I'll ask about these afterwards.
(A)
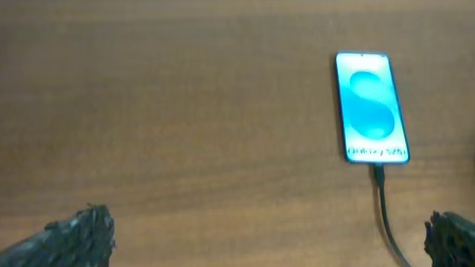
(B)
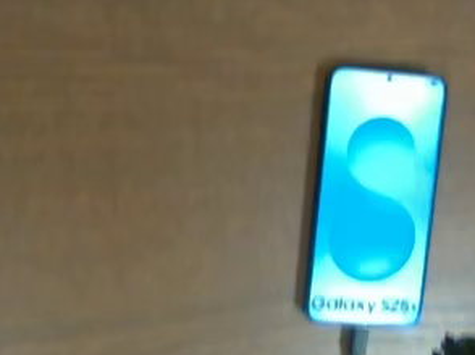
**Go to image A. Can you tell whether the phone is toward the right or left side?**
right

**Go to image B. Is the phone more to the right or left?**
right

